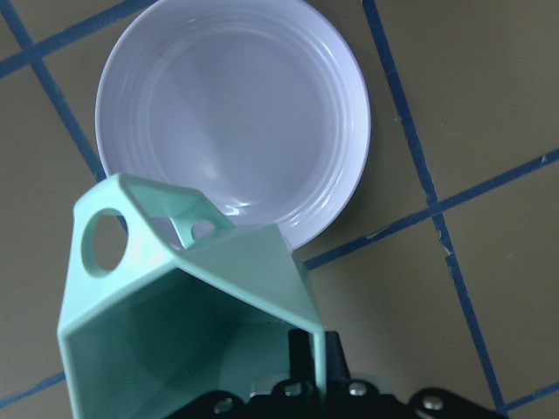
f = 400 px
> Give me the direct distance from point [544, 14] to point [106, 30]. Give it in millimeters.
335 mm
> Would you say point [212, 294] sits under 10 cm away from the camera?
No
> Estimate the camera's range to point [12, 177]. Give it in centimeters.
31.8 cm
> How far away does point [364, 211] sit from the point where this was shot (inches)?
13.8 in
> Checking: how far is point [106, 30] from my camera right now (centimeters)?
29.4 cm
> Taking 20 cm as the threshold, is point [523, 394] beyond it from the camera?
Yes
